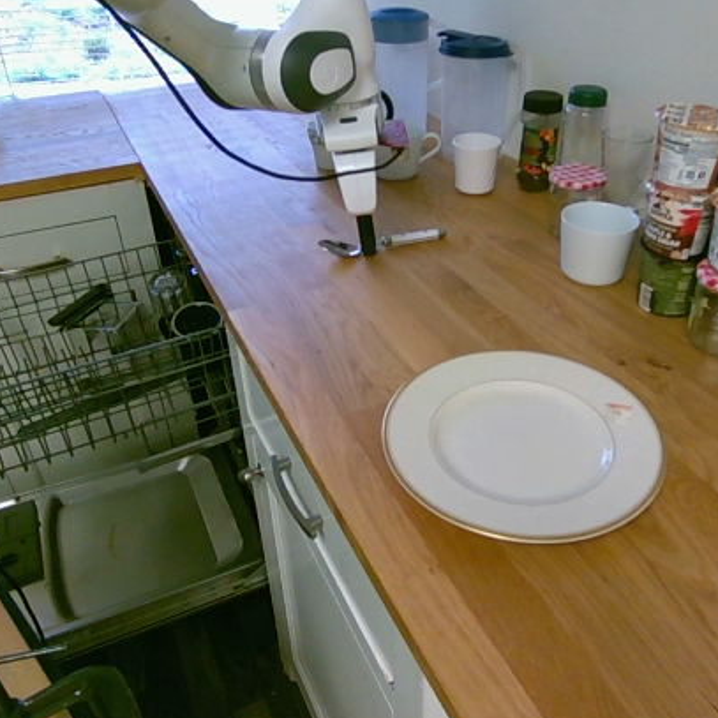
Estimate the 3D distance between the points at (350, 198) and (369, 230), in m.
0.10
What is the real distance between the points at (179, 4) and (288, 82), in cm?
13.5
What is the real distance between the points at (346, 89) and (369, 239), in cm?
22.1
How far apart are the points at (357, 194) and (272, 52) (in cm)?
18.6
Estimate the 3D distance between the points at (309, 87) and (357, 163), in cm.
11.1
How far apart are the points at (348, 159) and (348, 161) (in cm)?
0.2
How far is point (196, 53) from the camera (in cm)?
74.6
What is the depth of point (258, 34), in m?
0.74
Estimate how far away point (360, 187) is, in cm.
81.7
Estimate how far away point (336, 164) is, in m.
0.81
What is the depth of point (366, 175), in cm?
81.2
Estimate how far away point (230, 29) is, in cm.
76.8
